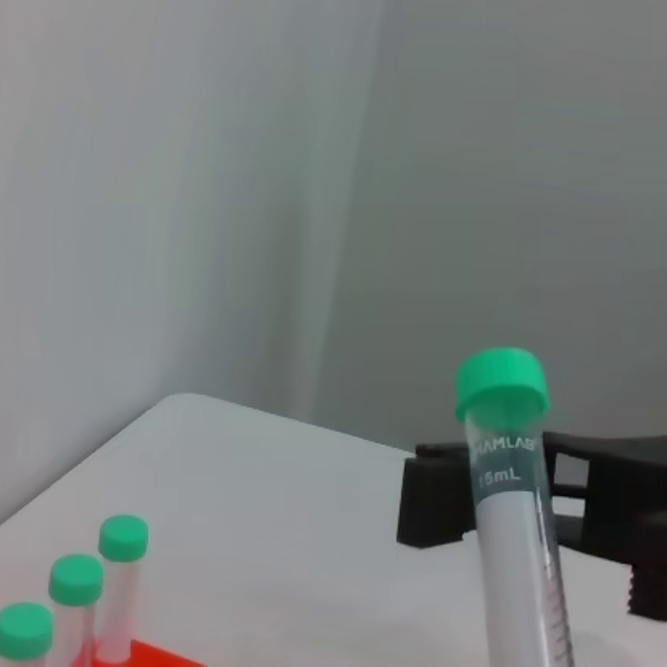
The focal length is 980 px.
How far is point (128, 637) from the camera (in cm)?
50.6
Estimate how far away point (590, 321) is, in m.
1.15
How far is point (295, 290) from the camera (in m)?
1.11
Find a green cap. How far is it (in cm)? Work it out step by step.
Location: (123, 534)
Edges: (100, 538), (147, 538)
Size in pixels = 147 - 100 = 47 px
Real size: about 2.3 cm
Distance = focal length * real size / size in pixels = 980 * 2.3 / 47 = 48.0 cm
